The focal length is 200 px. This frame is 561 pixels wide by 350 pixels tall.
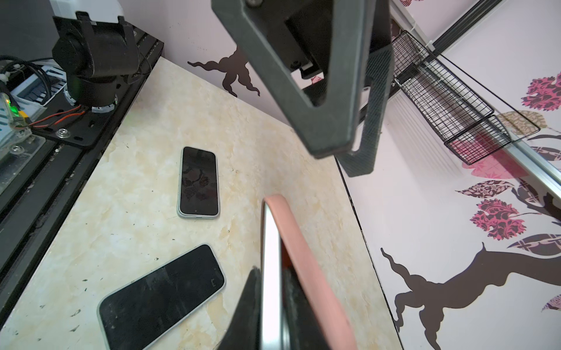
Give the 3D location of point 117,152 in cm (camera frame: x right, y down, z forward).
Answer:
(-27.0, -2.6, 33.9)

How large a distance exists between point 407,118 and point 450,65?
173 mm

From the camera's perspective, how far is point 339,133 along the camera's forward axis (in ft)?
0.21

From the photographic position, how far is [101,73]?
0.922 ft

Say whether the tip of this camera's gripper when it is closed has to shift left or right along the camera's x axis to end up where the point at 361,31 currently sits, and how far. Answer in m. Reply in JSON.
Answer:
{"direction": "right", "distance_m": 0.027}

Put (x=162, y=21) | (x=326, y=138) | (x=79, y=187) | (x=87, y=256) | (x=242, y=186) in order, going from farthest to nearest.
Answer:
(x=162, y=21)
(x=242, y=186)
(x=79, y=187)
(x=87, y=256)
(x=326, y=138)

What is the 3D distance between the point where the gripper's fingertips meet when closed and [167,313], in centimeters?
25.2

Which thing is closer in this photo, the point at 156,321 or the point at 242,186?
the point at 156,321

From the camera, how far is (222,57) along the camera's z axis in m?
0.63

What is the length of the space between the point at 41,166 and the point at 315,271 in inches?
15.45

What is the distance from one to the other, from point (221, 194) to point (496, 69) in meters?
0.75

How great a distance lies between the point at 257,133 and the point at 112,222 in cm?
42.0

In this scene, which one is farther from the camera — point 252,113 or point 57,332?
point 252,113

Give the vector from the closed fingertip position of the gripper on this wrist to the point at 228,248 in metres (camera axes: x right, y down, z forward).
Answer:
(-0.084, 0.088, 0.268)

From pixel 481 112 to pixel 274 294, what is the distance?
0.70 meters

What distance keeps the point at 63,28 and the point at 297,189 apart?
52.5 cm

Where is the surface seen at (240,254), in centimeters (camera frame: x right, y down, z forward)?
(-6.3, 15.1, 37.0)

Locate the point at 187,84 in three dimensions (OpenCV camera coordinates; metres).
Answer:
(-0.239, -0.219, 0.545)

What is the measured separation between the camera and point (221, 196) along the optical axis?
0.41 m

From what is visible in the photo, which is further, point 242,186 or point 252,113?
point 252,113

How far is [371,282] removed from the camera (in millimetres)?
550

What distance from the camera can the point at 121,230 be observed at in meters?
0.28

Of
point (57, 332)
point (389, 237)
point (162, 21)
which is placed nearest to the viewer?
point (57, 332)

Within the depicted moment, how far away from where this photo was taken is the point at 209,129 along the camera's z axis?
0.50 meters

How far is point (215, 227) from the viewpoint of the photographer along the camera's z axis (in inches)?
14.57

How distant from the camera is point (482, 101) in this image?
504 mm

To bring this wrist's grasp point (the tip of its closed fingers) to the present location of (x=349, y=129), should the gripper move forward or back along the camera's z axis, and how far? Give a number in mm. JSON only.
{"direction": "back", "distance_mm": 33}
